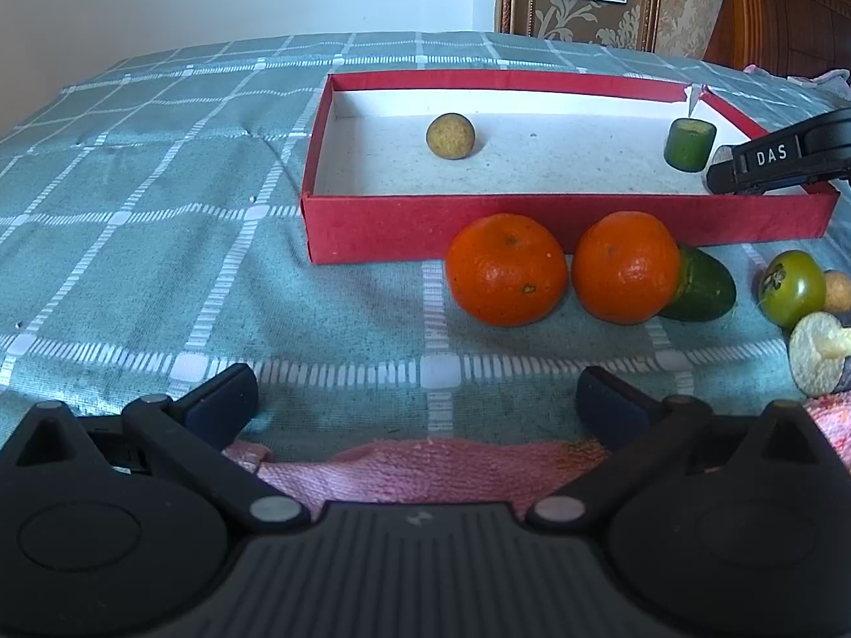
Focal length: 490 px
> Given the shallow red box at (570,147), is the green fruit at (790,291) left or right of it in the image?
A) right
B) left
A) right
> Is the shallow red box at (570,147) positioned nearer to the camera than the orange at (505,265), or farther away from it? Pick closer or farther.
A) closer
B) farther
B) farther
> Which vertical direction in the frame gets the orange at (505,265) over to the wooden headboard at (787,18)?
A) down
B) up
B) up
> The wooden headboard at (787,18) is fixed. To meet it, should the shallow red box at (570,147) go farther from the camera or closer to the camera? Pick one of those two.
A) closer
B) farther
B) farther
